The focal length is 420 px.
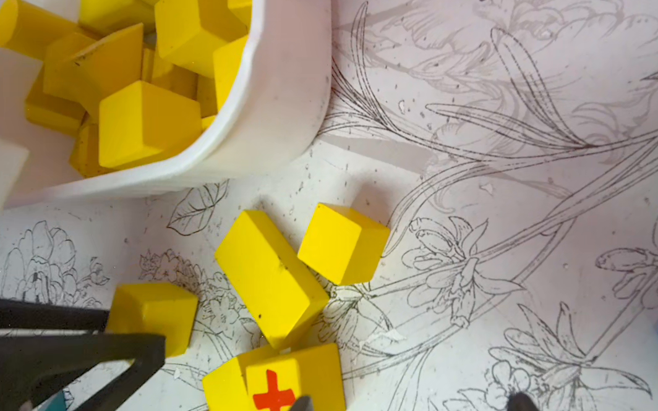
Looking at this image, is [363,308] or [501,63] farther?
[363,308]

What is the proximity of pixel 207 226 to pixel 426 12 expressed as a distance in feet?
0.542

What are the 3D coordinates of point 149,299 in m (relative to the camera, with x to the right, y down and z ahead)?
(-0.089, 0.044, 0.239)

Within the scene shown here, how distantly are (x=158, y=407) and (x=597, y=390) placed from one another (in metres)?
0.236

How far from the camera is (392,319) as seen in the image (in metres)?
0.185

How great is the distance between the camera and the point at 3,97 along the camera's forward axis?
310 millimetres

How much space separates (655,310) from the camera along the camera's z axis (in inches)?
4.97

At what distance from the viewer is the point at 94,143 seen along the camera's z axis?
0.998 feet

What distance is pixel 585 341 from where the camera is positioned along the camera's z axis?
139 mm

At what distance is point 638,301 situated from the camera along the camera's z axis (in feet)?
0.425

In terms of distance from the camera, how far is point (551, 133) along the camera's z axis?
0.150 m

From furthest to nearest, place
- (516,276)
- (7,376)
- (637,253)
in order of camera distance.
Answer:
(7,376), (516,276), (637,253)

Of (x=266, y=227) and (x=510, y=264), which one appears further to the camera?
(x=266, y=227)

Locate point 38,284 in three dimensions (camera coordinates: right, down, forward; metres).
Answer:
(-0.210, 0.053, 0.361)

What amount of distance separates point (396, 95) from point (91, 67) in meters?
0.154

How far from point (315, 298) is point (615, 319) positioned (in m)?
0.124

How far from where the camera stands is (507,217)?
0.520ft

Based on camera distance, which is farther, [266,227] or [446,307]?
[266,227]

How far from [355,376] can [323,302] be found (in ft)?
0.111

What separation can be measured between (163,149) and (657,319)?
205 mm

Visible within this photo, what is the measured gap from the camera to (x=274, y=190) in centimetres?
23.4

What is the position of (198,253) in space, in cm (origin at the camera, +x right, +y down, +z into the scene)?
(-7.2, 2.5, 26.3)

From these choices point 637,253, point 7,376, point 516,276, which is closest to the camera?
point 637,253
